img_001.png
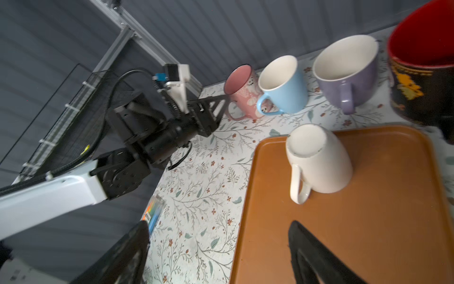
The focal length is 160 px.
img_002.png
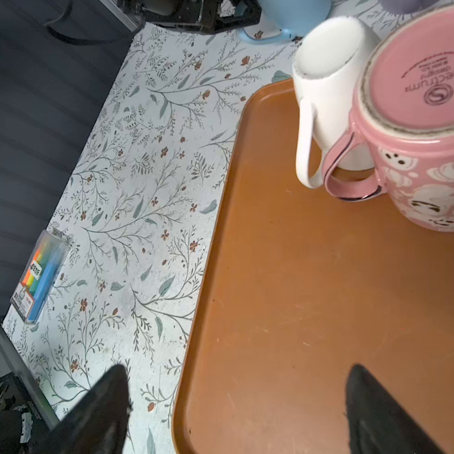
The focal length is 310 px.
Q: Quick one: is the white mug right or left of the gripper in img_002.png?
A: right
